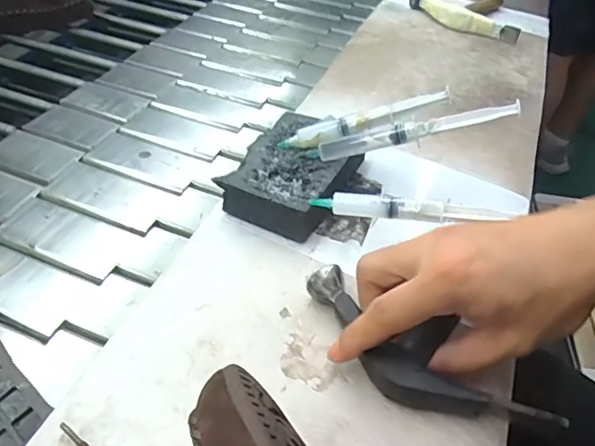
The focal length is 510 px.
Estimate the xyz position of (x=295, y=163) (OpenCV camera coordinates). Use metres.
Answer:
(-0.002, -0.050, 0.433)

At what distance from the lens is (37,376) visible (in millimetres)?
372

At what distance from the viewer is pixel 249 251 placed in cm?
40.0

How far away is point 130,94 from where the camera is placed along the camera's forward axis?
2.164 ft

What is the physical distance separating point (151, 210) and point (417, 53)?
400 millimetres

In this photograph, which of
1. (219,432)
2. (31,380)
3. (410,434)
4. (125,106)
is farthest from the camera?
(125,106)

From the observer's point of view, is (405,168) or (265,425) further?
(405,168)

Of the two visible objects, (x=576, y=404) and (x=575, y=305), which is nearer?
(x=575, y=305)

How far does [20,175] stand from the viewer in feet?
1.731

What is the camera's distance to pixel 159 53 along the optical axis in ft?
2.460

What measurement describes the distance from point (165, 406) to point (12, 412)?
0.387ft

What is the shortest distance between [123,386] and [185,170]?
0.943ft

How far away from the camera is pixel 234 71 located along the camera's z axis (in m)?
0.727

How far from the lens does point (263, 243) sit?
406 mm

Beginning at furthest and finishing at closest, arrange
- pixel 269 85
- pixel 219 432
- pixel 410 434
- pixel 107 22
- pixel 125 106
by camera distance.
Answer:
pixel 107 22 → pixel 269 85 → pixel 125 106 → pixel 410 434 → pixel 219 432

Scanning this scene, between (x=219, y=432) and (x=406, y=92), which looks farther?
(x=406, y=92)

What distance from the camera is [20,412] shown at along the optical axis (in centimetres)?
34.0

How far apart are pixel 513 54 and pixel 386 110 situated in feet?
1.217

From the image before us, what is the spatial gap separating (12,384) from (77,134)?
320 mm

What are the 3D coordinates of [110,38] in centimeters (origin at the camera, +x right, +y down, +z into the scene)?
(-28.4, -28.0, 78.1)

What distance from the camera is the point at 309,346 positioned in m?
0.341

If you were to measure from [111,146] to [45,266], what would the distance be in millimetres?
177

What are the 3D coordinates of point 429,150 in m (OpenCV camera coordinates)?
(0.127, -0.070, 0.498)
